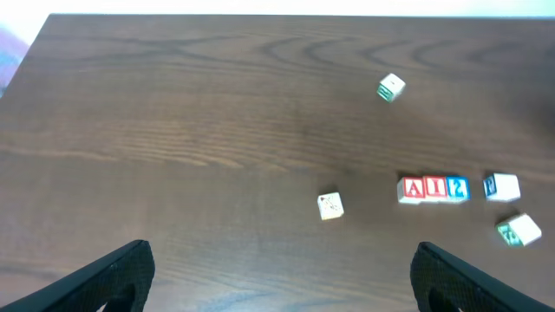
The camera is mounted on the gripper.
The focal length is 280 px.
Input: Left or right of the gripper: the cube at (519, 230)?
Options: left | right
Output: right
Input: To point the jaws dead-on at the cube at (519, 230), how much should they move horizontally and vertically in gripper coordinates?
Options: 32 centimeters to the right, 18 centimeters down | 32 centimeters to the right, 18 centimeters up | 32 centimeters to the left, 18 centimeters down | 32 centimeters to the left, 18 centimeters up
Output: 32 centimeters to the right, 18 centimeters down
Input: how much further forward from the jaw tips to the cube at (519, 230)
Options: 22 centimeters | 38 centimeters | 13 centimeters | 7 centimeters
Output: 22 centimeters
